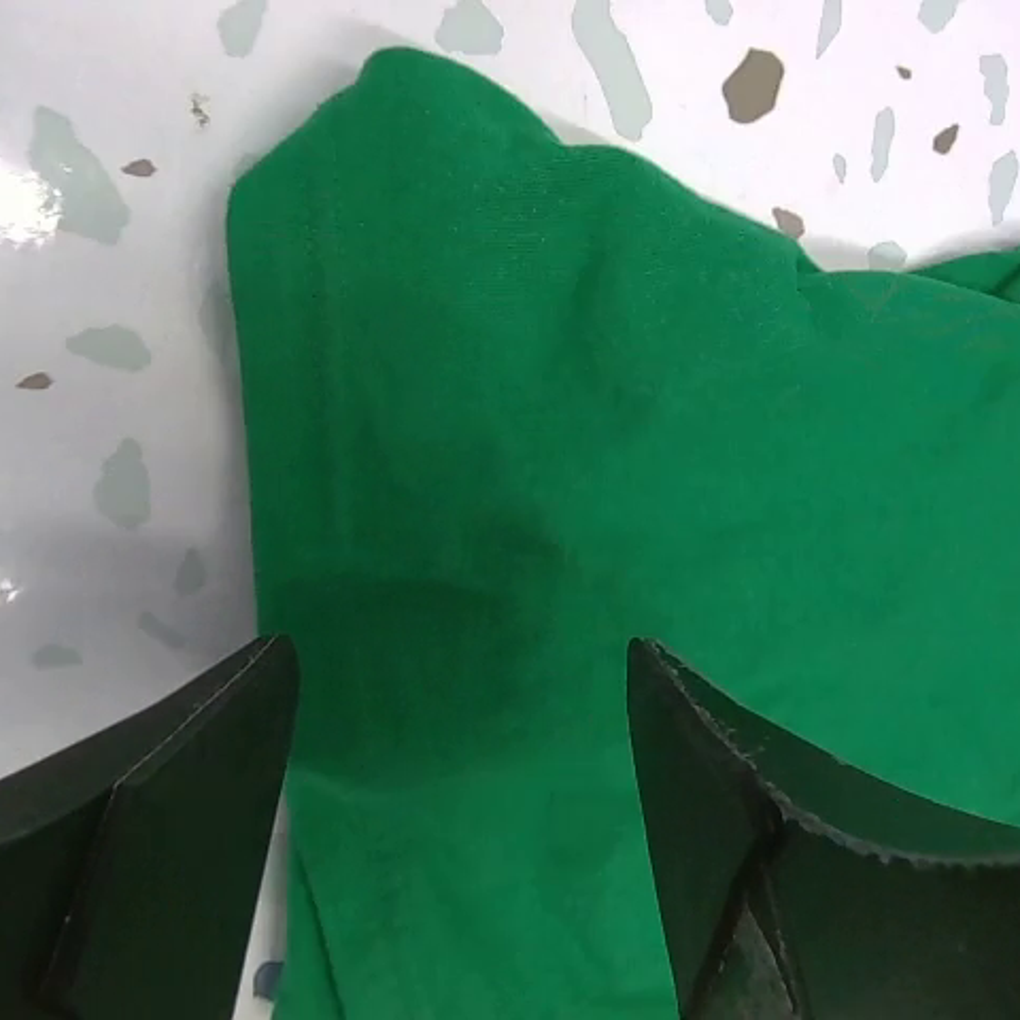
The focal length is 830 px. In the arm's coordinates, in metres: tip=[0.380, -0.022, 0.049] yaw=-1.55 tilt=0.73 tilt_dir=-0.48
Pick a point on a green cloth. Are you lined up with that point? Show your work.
Green cloth: pixel (568, 413)
Going straight down, the gripper lands at: (410, 607)
Offset right in the picture ≈ 0.034 m
Offset up in the picture ≈ 0.040 m
Picture right, in the arm's axes = (cos(yaw), sin(yaw)) = (cos(-1.55), sin(-1.55)) = (0.021, -1.000)
Picture up, in the arm's axes = (-sin(yaw), cos(yaw)) = (1.000, 0.021)
Move = offset right × picture right + offset up × picture up = 0.034 × (0.021, -1.000) + 0.040 × (1.000, 0.021) = (0.041, -0.033) m
New position = tip + move = (0.380, -0.022) + (0.041, -0.033) = (0.421, -0.055) m
Length of the move = √(0.041² + (-0.033)²) = 0.053 m
Lined up (within 0.02 m)? 0.053 ≥ 0.02, so no
